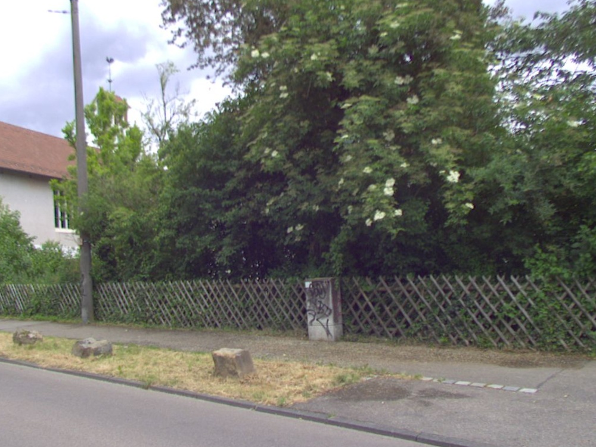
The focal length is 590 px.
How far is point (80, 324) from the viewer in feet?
53.8

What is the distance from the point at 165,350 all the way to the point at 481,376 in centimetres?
577

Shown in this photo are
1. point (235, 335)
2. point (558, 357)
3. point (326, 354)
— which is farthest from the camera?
point (235, 335)

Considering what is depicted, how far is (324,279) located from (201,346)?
2.72 meters

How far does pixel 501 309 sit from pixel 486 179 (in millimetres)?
2118

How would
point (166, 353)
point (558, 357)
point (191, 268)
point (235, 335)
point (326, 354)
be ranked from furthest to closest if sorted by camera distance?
point (191, 268), point (235, 335), point (166, 353), point (326, 354), point (558, 357)

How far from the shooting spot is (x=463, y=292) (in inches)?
396

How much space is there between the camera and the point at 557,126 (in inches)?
386

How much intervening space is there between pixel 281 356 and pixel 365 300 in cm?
223

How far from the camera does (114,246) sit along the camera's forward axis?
16354mm

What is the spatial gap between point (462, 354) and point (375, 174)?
10.1ft

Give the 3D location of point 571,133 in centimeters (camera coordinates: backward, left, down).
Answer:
(-924, -401, -127)

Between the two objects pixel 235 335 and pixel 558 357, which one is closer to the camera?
pixel 558 357

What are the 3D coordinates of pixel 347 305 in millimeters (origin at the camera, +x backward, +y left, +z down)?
(-11356, -938, 1524)

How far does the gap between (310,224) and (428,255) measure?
2664 mm

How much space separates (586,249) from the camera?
941 centimetres

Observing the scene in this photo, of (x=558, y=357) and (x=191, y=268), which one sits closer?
(x=558, y=357)

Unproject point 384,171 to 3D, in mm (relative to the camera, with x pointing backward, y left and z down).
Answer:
(-9656, -1349, -782)

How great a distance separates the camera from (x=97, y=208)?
1641 cm

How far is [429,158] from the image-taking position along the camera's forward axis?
387 inches

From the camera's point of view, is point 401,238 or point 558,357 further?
point 401,238

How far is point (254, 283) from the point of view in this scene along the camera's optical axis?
1488 cm

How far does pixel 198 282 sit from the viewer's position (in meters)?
14.7
